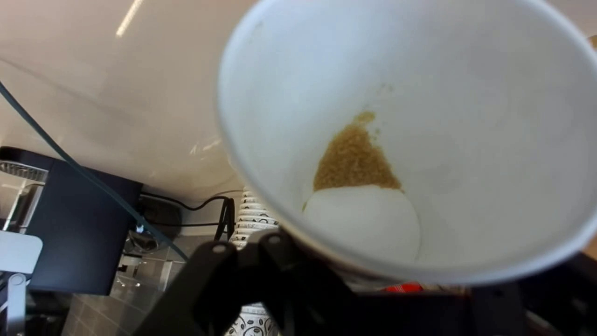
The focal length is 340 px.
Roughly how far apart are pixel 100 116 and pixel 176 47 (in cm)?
32.7

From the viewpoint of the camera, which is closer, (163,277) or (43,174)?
(43,174)

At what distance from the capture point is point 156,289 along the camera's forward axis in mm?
1536

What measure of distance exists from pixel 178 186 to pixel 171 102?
64.2 centimetres

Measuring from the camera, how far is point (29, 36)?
0.412 meters

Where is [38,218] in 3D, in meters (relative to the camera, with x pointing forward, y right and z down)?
(0.967, -0.738, 0.137)

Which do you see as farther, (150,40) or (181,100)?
(181,100)

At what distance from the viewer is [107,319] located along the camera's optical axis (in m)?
1.973

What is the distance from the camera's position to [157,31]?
367 mm

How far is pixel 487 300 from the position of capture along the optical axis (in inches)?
3.19

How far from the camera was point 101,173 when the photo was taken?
105.8 cm

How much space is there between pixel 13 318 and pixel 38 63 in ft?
2.500

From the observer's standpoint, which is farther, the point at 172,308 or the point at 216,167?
the point at 216,167

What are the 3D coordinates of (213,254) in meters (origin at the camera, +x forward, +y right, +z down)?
(0.109, -0.028, 0.027)

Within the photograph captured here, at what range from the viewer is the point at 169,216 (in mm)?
1333

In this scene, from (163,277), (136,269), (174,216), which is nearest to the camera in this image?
(174,216)

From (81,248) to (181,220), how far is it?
1.179ft

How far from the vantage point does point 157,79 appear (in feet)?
1.528

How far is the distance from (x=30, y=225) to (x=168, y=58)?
0.852m

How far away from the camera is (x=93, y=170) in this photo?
1044mm

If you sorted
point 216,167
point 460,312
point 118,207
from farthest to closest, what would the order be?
point 118,207 > point 216,167 > point 460,312

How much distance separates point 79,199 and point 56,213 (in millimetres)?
71

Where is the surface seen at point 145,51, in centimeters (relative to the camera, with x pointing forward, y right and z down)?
(40.5, -18.3, -14.1)
